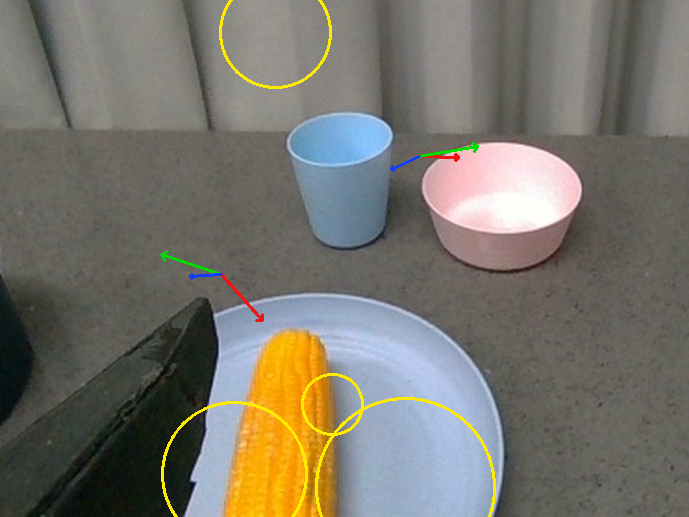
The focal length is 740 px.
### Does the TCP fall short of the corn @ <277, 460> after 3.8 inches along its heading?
Yes

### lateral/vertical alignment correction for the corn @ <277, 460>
Left by 3.4 inches, down by 9.0 inches

